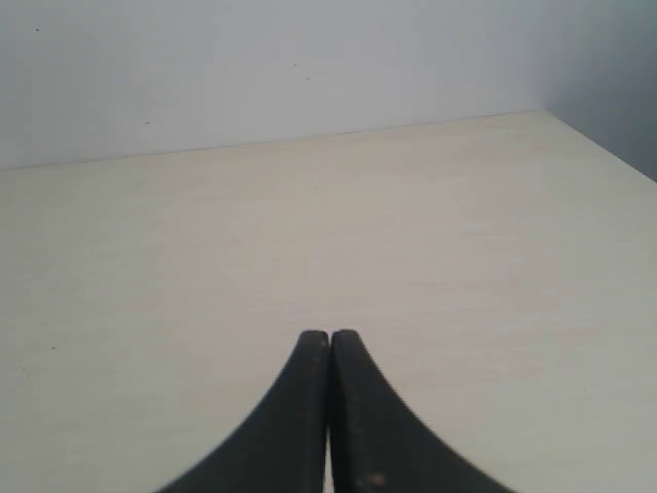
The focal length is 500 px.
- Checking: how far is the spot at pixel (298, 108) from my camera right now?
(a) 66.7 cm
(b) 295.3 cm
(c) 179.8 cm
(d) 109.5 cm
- (a) 66.7 cm
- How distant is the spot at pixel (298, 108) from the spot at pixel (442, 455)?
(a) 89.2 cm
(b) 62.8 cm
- (b) 62.8 cm
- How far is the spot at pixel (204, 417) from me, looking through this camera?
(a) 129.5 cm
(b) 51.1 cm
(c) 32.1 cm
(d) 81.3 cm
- (c) 32.1 cm
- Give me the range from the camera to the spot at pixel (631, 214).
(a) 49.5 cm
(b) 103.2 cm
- (a) 49.5 cm
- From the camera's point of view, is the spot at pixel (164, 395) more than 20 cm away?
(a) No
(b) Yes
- (b) Yes
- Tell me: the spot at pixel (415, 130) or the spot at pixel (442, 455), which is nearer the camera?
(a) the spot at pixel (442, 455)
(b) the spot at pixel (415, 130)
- (a) the spot at pixel (442, 455)
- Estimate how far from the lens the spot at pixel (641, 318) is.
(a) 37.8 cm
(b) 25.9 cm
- (a) 37.8 cm
